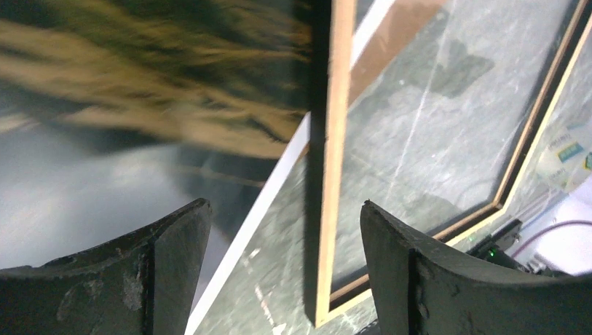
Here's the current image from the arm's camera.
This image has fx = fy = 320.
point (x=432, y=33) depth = 23.7 cm
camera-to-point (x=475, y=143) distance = 35.3 cm
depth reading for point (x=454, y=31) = 24.9 cm
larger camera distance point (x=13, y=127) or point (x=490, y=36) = Point (x=490, y=36)
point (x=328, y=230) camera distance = 25.2 cm
